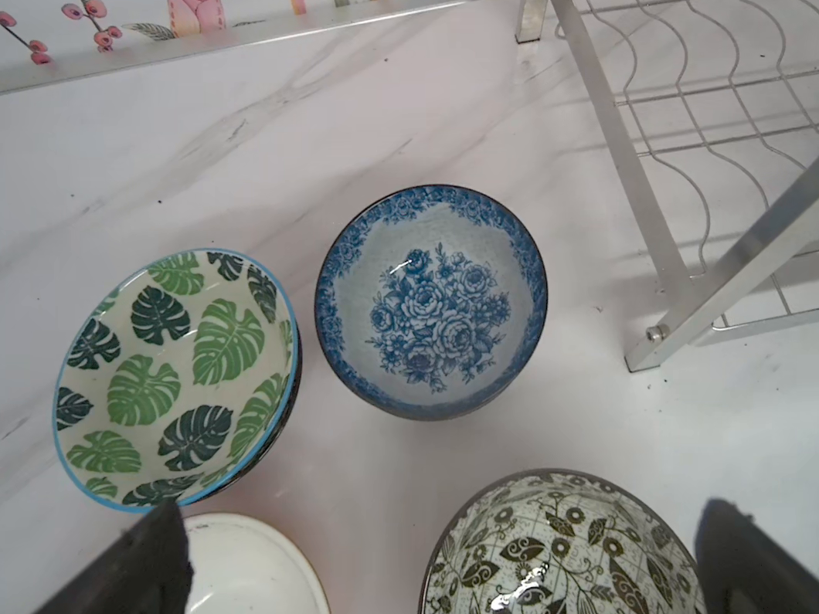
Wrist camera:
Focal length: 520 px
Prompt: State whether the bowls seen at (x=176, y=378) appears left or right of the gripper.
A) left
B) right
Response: A

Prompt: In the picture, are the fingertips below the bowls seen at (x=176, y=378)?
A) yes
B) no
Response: A

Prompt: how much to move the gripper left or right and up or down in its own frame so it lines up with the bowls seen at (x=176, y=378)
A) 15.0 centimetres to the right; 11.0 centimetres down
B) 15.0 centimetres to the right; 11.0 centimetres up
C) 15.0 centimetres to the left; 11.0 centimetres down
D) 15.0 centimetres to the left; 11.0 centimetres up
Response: C

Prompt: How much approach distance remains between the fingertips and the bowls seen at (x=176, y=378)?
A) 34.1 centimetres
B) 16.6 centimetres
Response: B

